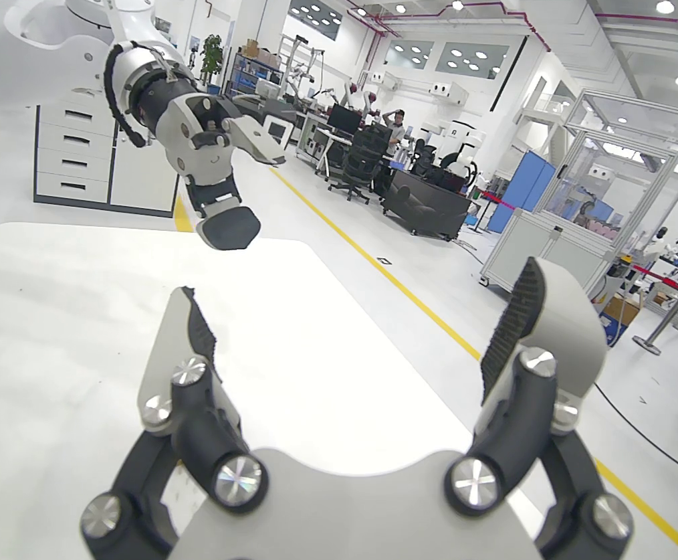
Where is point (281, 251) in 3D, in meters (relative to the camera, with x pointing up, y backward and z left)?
(0.073, -0.790, 0.137)

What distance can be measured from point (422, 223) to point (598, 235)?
7.309ft

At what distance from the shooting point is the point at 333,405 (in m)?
0.436

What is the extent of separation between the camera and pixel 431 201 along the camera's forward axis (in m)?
4.387

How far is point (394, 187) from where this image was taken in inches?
191.08

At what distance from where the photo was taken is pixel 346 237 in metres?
3.379

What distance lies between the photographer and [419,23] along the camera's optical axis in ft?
21.087

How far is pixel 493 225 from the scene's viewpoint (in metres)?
7.320

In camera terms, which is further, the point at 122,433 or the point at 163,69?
the point at 122,433

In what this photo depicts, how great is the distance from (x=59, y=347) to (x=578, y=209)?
359.7 centimetres

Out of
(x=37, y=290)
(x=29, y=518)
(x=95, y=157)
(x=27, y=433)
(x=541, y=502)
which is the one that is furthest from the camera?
(x=95, y=157)

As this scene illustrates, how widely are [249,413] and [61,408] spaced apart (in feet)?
0.631

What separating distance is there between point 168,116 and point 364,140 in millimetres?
5280

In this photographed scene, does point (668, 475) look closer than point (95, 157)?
Yes

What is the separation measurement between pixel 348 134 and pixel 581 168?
3948mm

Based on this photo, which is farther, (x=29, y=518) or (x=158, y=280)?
(x=158, y=280)

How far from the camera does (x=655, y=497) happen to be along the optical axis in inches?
56.18

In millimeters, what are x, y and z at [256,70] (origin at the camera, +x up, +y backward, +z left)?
(3838, -5557, 1493)

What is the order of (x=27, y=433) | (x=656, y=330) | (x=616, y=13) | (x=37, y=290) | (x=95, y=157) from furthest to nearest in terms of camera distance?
(x=616, y=13) → (x=656, y=330) → (x=95, y=157) → (x=37, y=290) → (x=27, y=433)

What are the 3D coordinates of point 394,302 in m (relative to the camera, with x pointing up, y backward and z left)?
(-0.161, -2.406, -0.434)

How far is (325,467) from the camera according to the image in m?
0.354

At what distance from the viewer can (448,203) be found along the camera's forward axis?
4.398m

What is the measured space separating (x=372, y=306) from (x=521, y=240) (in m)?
1.884
